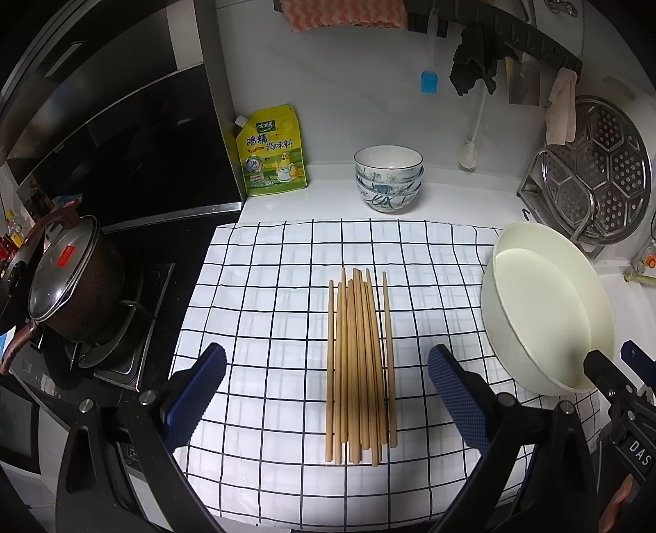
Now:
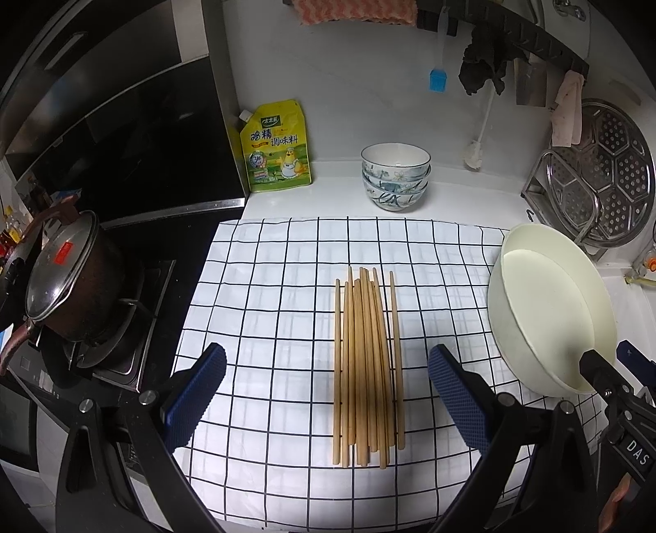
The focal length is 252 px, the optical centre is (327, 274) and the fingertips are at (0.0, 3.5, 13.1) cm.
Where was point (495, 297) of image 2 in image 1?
[487, 296]
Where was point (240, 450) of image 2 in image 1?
[236, 447]
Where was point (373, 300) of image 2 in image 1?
[366, 300]
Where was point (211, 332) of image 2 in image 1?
[208, 332]
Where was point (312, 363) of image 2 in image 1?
[306, 362]
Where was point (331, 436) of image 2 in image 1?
[324, 433]
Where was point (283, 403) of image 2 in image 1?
[277, 401]
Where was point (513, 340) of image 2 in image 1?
[506, 339]
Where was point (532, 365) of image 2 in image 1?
[526, 364]
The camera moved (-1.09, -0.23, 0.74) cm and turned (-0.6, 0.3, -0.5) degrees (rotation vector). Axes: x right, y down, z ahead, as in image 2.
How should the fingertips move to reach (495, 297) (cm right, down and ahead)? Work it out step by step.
In image 1: (487, 296)
Lens distortion: too large to triangulate
Depth ≈ 27.8 cm
Right of the camera ≈ 22.1 cm
Down from the camera ≈ 3.0 cm
Offset = (right, down, depth) - fingertips = (22.1, 3.0, 27.8) - (0.0, 3.5, 13.1) = (22.1, -0.5, 14.7) cm
If I closed now, would that point be between the fingertips? no
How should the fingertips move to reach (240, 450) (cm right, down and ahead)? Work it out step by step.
In image 1: (236, 447)
Lens distortion: too large to triangulate
Depth ≈ 21.9 cm
Right of the camera ≈ -9.7 cm
Down from the camera ≈ 19.7 cm
Offset = (right, down, depth) - fingertips = (-9.7, 19.7, 21.9) - (0.0, 3.5, 13.1) = (-9.7, 16.2, 8.8) cm
If I closed now, would that point be between the fingertips? no
